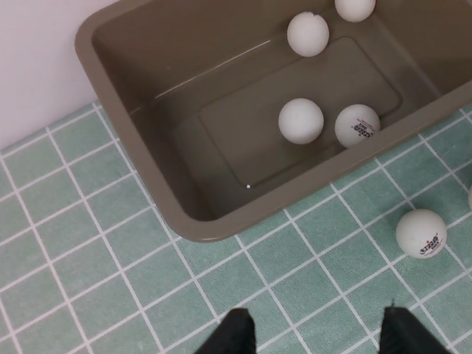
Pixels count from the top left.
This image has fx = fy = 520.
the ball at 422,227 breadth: 3.9 cm.
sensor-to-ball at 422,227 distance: 40.9 cm.
